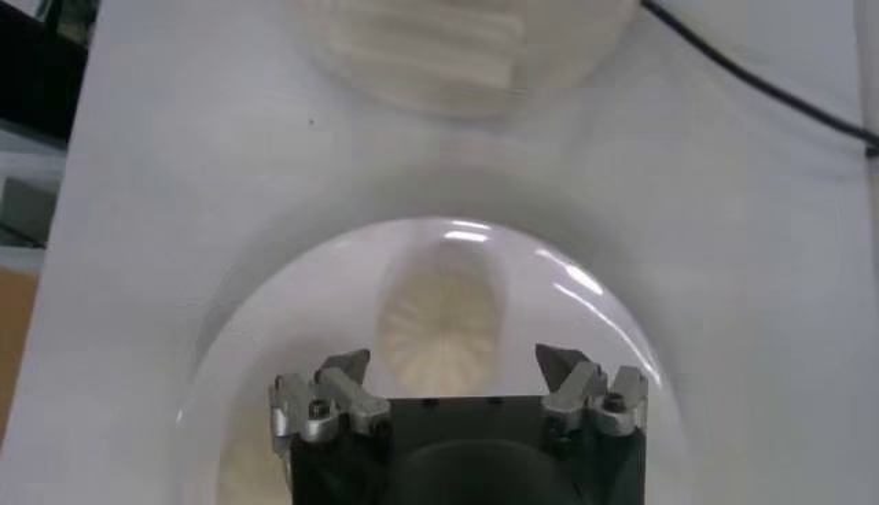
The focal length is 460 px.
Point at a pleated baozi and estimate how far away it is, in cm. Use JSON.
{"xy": [440, 321], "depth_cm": 30.3}
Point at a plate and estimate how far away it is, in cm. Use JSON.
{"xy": [276, 302], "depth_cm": 28.2}
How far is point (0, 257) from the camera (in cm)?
80.6
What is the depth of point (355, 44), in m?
0.33
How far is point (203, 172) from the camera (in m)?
0.31
